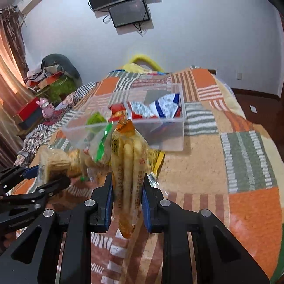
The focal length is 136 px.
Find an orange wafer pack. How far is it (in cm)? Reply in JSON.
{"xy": [128, 165], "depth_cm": 8.4}
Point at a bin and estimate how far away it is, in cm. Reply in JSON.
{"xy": [173, 135], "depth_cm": 21.1}
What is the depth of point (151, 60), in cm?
130.9
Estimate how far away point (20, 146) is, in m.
1.37
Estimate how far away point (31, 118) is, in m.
0.98
